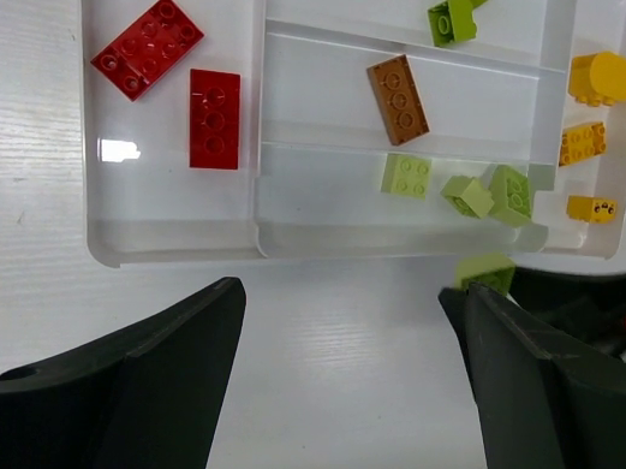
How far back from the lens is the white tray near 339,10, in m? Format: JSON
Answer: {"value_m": 0.351}
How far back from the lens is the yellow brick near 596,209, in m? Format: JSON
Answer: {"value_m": 0.454}
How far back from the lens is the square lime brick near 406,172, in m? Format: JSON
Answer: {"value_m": 0.384}
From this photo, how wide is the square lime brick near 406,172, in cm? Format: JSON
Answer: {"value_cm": 3.6}
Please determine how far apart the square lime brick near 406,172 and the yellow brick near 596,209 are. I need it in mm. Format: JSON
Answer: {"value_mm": 204}
